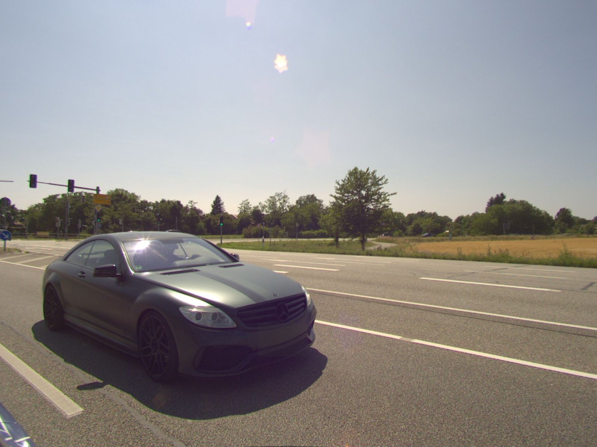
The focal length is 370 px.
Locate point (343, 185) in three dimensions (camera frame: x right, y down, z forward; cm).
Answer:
(400, -331, 3335)

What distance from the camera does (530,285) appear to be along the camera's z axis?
866 cm

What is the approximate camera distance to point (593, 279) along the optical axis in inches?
409

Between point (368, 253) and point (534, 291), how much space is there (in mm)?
15904

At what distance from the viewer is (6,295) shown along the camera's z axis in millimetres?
8270

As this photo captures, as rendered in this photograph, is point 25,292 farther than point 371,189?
No

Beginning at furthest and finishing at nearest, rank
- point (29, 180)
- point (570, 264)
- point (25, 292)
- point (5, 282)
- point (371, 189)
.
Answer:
1. point (29, 180)
2. point (371, 189)
3. point (570, 264)
4. point (5, 282)
5. point (25, 292)

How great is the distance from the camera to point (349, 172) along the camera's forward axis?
32.7 metres

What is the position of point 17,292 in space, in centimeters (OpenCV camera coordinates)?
(-664, 159, 861)

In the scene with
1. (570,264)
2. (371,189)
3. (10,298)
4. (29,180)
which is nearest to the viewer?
(10,298)

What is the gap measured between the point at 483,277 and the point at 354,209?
73.6ft

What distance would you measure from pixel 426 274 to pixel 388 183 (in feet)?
77.2

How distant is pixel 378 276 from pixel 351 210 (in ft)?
69.0

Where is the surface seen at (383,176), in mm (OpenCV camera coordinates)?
(7444, -4060, 32867)

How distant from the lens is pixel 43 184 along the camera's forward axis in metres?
39.2

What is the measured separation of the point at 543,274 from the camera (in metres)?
11.7

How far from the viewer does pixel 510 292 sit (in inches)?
304

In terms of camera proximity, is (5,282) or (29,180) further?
(29,180)

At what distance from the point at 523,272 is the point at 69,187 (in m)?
44.0

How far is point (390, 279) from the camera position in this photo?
32.8 ft

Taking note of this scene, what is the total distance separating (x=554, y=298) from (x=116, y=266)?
8041 millimetres

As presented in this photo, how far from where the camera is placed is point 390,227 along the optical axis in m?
32.5

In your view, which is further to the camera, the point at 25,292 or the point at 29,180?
the point at 29,180
